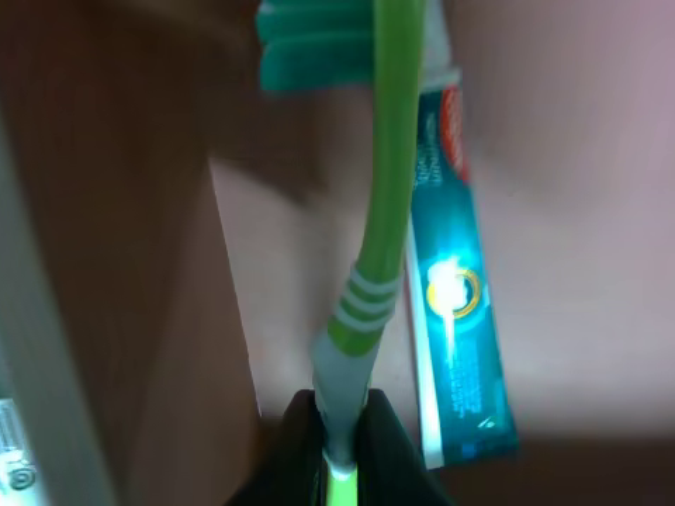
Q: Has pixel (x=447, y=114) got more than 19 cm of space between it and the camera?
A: nope
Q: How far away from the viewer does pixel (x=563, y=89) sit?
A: 12.8 cm
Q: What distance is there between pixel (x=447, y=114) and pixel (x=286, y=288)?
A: 7.3 cm
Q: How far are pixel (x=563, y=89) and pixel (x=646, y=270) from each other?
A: 6.2 cm
